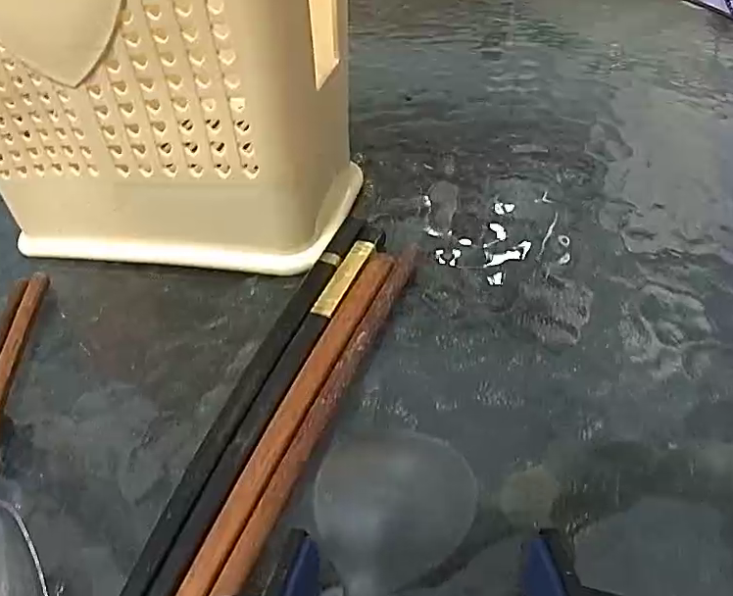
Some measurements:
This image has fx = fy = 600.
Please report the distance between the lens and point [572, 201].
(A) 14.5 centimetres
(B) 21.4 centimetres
B

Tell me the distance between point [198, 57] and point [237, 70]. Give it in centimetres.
1.2 centimetres

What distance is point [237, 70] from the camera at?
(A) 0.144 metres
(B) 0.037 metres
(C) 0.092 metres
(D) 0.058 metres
A

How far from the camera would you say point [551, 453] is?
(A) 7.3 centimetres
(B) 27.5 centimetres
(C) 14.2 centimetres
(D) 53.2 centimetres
C

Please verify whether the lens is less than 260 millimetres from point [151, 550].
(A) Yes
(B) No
A

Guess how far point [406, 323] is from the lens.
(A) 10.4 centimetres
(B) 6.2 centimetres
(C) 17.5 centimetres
C

